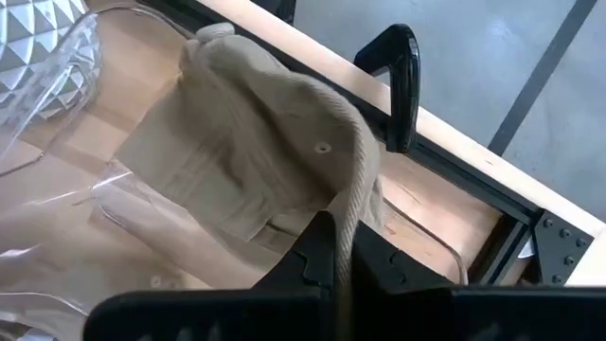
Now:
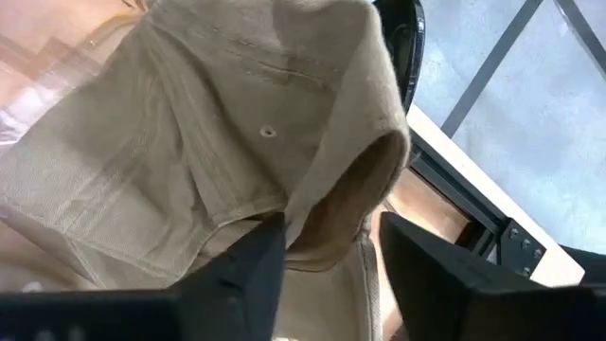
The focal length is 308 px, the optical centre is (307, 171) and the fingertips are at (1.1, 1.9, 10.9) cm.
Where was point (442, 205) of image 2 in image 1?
[471, 201]
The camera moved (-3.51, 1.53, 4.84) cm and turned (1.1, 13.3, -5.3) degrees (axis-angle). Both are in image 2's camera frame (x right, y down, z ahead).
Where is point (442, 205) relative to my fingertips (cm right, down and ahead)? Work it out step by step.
Same point in image 1: (471, 201)
Lens distortion: small
Corrected for the turn = (471, 201) rotated by (-1.1, -13.3, 5.3) degrees = (385, 215)
Shift in x = 385 - 442 = -57 px
Pixels from centre = 385 - 307 = 78 px
Depth = (focal length × move right - pixels from centre × move ahead) / shift = (308 × (-3.51) - 78 × 4.84) / (-57) = (-1081.08 - 377.52) / (-57) = -1458.6 / (-57) = 25.6 cm
Right of the camera = (x - centre x) × depth / focal length = (442 - 307) × 25.6 / 308 = 11.2 cm
Down from the camera = (y - centre y) × depth / focal length = (205 - 171) × 25.6 / 308 = 2.8 cm
From the fingertips = (right, down, depth) - fingertips = (11.2, 2.8, 25.6) - (1.1, 1.9, 10.9) = (10.1, 0.9, 14.7) cm
Between the fingers? no
